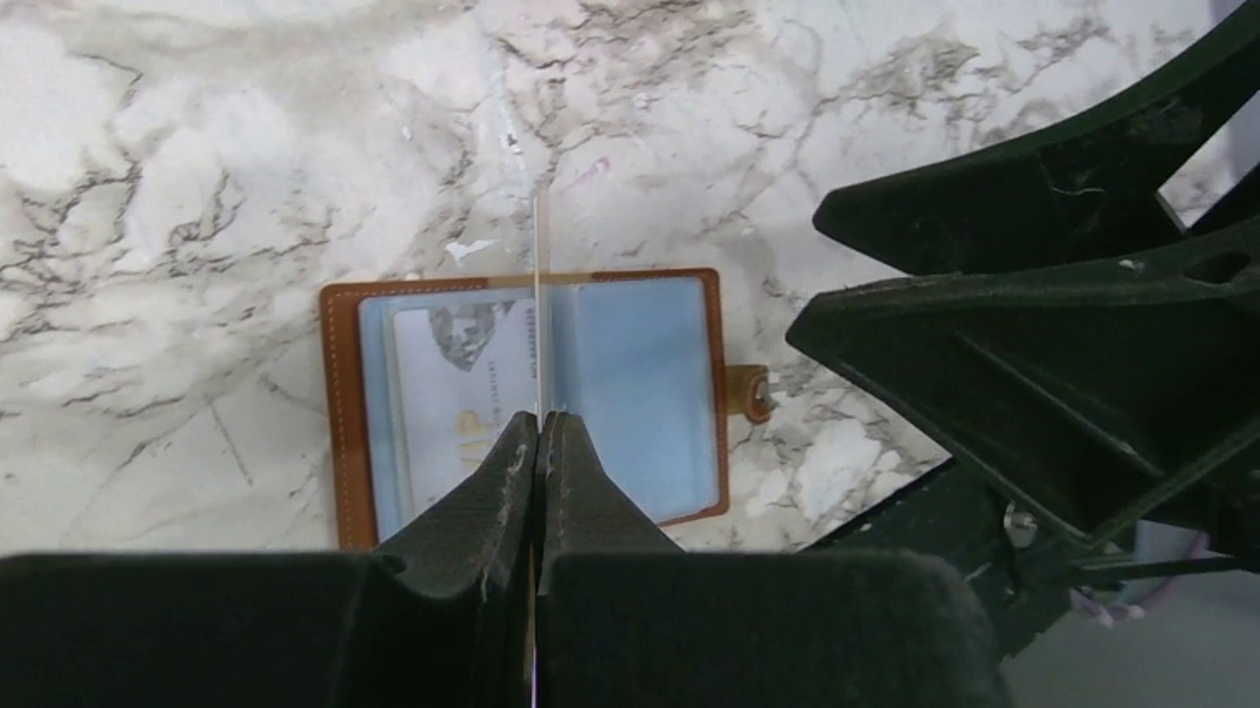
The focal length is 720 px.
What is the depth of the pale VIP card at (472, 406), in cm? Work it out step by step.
Actual span ≈ 4.7 cm
Opposite edges: (403, 412), (535, 401)
Span in the image = √((535 − 403)² + (412 − 401)²) = 132 px
Depth = focal length × actual span / span in the image = 720 × 4.7 / 132 = 25.6 cm
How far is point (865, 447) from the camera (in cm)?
35.7
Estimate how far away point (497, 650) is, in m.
0.054
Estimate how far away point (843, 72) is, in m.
0.347
